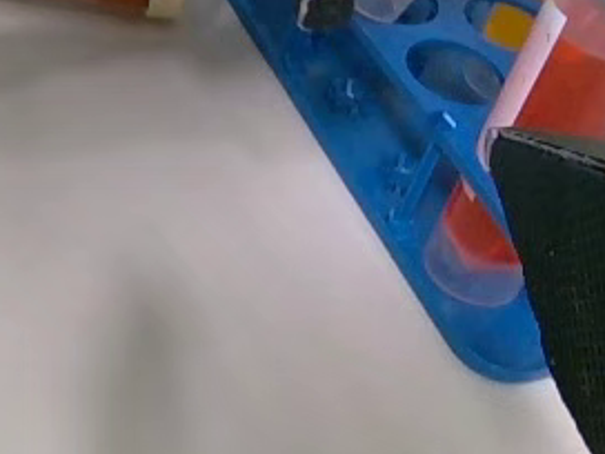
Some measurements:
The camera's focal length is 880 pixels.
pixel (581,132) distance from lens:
8.1in.
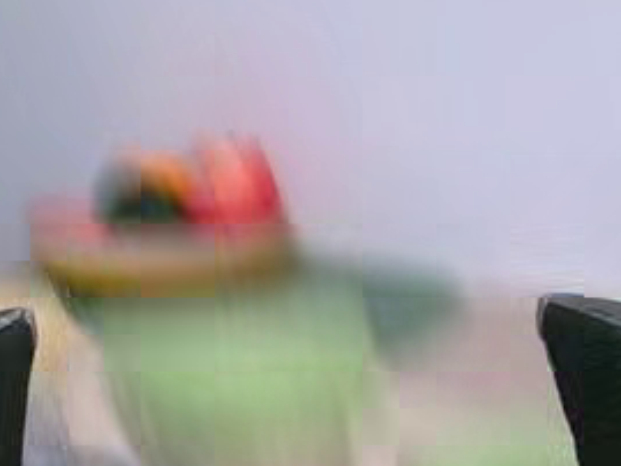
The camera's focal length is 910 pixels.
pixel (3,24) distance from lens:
32.8in.
